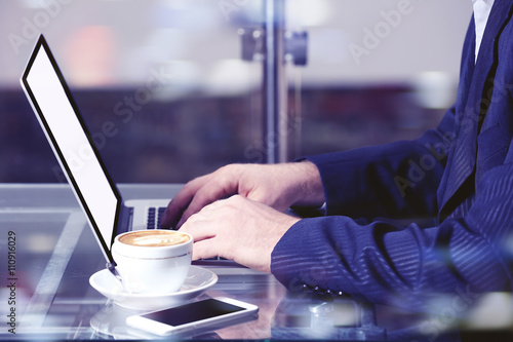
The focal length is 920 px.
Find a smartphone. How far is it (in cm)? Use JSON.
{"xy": [192, 316], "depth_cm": 94.8}
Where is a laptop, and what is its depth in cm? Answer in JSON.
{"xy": [86, 158], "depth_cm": 116.3}
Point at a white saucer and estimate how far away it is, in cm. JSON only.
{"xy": [153, 300], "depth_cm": 97.8}
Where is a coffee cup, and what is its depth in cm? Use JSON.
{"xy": [153, 260], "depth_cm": 98.5}
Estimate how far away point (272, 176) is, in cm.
142.4
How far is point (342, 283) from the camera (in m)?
1.04
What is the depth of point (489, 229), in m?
1.02
